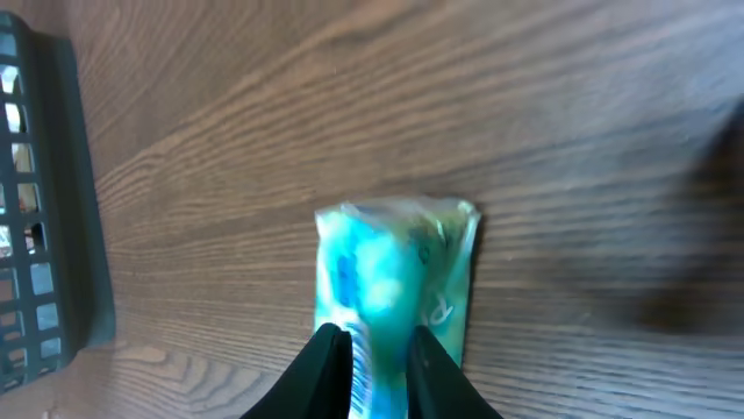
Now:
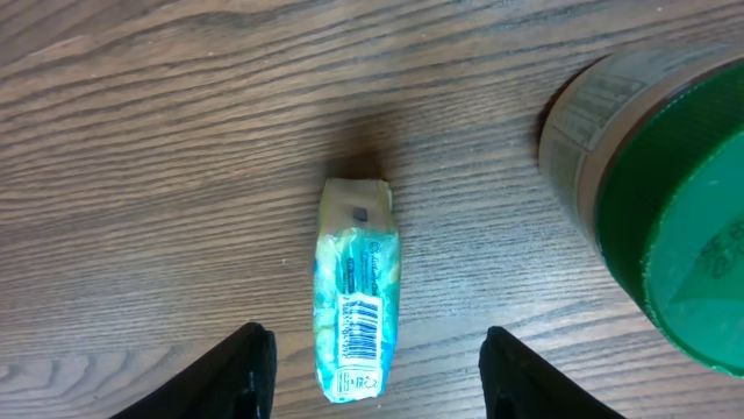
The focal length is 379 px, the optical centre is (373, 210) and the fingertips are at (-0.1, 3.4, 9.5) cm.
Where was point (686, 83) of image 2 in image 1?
out of view
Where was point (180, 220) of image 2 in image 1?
[288, 234]
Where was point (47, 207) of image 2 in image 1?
[212, 212]
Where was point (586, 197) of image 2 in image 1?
out of view
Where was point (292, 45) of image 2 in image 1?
[402, 54]
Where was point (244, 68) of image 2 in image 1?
[358, 80]
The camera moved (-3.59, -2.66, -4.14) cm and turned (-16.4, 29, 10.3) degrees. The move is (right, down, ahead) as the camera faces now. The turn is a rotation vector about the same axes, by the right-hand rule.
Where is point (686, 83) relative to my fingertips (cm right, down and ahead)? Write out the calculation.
Same point in image 1: out of view, so can't triangulate
Depth ≈ 8.1 cm
Right of the camera = (x − centre x) × depth ÷ focal length = (686 − 373) × 8.1 ÷ 379 = 6.7 cm
Down from the camera = (y − centre y) × depth ÷ focal length = (83 − 210) × 8.1 ÷ 379 = -2.7 cm
Offset = (right, down, depth) − fingertips = (6.7, -2.7, 8.1) − (-0.1, 3.4, 9.5) = (6.8, -6.1, -1.4) cm
Between the fingers? no
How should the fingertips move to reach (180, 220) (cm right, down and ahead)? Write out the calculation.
Same point in image 1: (288, 234)
Lens distortion: small
Corrected for the turn = (288, 234) rotated by (16.4, -29, -10.3) degrees = (28, 154)
Shift in x = 28 − 180 = -152 px
Pixels from centre = 28 − 373 = -345 px
Depth = (focal length × move right − pixels from centre × move ahead) ÷ shift = (379 × (-3.59) − (-345) × (-4.14)) ÷ (-152) = (-1360.61 − 1428.3) ÷ (-152) = -2788.91 ÷ (-152) = 18.3 cm
Right of the camera = (x − centre x) × depth ÷ focal length = (180 − 373) × 18.3 ÷ 379 = -9.3 cm
Down from the camera = (y − centre y) × depth ÷ focal length = (220 − 210) × 18.3 ÷ 379 = 0.5 cm
Offset = (right, down, depth) − fingertips = (-9.3, 0.5, 18.3) − (-0.1, 3.4, 9.5) = (-9.2, -2.9, 8.8) cm
Between the fingers? no
